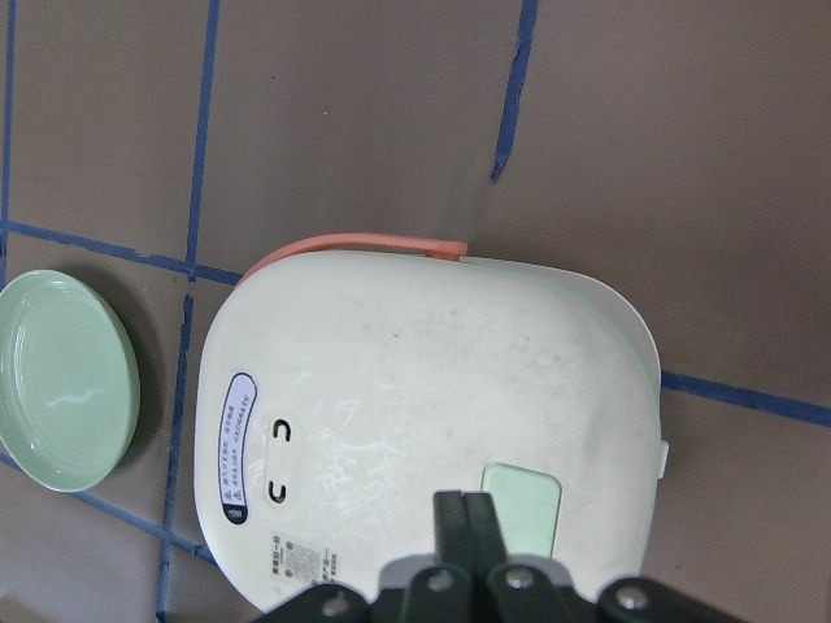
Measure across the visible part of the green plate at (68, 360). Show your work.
Physical size ≈ 19.6 cm
Opposite edges: (69, 277), (69, 491)
Size in the image = 491 - 277 = 214 px
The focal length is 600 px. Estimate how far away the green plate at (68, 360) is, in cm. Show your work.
Distance = focal length * physical size / size in the image = 600 * 19.6 / 214 = 55.0 cm
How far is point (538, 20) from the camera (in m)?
0.359
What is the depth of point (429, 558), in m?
0.145
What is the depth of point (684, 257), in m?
0.338
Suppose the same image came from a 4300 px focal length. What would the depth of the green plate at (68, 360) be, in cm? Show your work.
Distance = focal length * physical size / size in the image = 4300 * 19.6 / 214 = 393.8 cm
